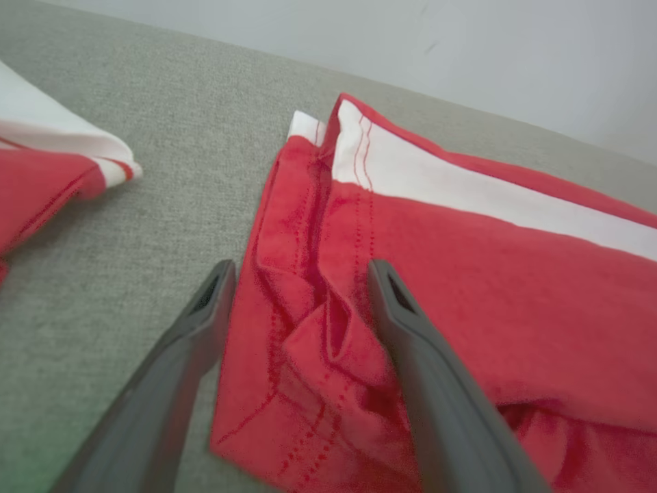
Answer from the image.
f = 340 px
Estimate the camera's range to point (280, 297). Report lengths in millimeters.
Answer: 92
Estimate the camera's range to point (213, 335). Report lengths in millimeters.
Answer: 78
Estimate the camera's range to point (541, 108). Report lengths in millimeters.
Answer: 518
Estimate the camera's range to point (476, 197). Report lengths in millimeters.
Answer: 143
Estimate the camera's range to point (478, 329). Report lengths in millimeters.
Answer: 104
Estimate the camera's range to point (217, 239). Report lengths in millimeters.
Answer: 102
